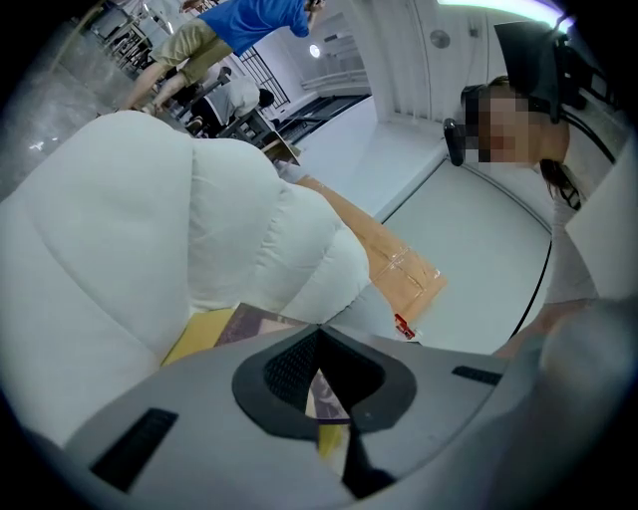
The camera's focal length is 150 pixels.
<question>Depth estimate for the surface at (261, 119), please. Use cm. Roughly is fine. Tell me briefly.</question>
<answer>Somewhere near 139 centimeters.</answer>
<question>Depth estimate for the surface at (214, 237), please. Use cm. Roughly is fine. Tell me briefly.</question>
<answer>Somewhere near 20 centimeters.</answer>
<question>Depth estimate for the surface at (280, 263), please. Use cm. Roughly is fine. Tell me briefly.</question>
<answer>Somewhere near 33 centimeters.</answer>
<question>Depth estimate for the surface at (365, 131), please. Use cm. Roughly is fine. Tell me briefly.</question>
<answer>Somewhere near 190 centimeters.</answer>
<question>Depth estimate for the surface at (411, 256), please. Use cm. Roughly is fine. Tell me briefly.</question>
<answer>Somewhere near 104 centimeters.</answer>
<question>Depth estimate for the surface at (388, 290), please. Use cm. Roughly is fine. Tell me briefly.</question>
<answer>Somewhere near 102 centimeters.</answer>
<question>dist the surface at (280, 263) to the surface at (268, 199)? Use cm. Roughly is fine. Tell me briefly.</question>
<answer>Somewhere around 14 centimeters.</answer>
